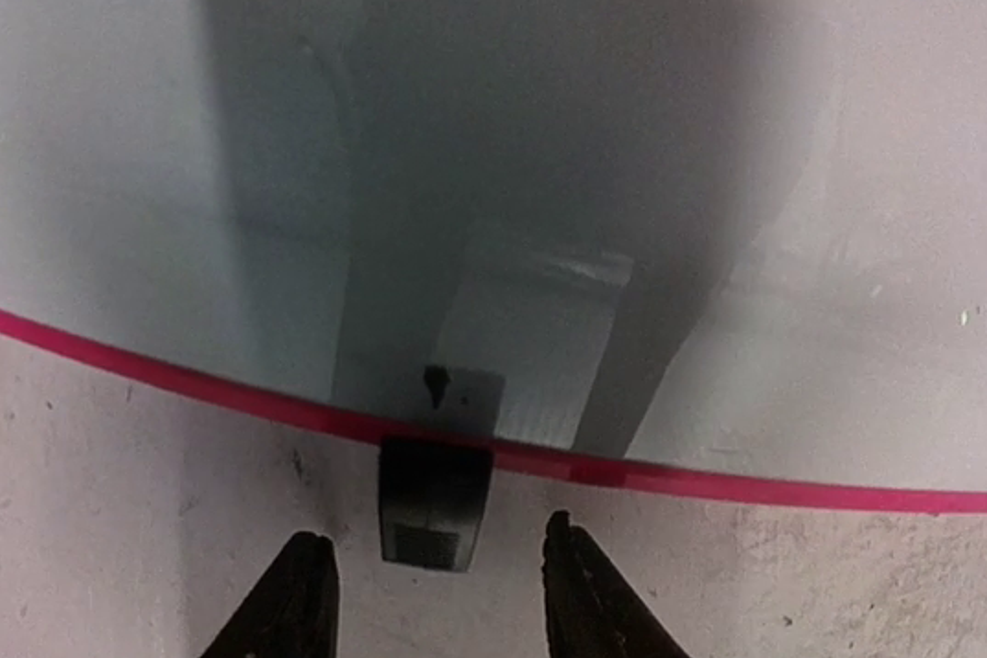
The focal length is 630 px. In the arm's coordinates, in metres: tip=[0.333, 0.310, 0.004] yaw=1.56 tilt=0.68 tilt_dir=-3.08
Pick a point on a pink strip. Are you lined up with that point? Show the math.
Pink strip: pixel (515, 456)
Spot straight below the gripper: (449, 561)
Gap right in the image ~ 0.011 m
Gap up in the image ~ 0.017 m
Image right, in the arm's axes = (cos(yaw), sin(yaw)) = (cos(1.56), sin(1.56)) = (0.011, 1.000)
Image up, in the arm's axes = (-sin(yaw), cos(yaw)) = (-1.000, 0.011)
Move = gap right * image right + gap up * image up = 0.011 * (0.011, 1.000) + 0.017 * (-1.000, 0.011) = (-0.017, 0.011) m
New position = tip + move = (0.333, 0.310) + (-0.017, 0.011) = (0.316, 0.321) m
Distance to move = sqrt((-0.017)**2 + 0.011**2) = 0.02025 m
Lined up (within 0.02 m)? 0.02025 >= 0.02, so no
